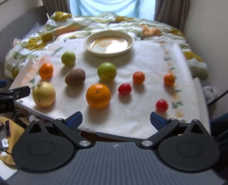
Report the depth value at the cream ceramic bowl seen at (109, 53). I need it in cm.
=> Approximately 32.7 centimeters.
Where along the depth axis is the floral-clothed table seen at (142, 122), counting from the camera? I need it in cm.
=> I'd estimate 22.7 centimeters.
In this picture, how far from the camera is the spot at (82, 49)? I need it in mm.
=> 404 millimeters from the camera.
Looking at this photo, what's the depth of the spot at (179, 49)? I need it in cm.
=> About 38.6 centimeters from the camera.
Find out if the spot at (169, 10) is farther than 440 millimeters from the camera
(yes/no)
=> Yes.
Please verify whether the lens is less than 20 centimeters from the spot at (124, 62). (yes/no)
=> No.
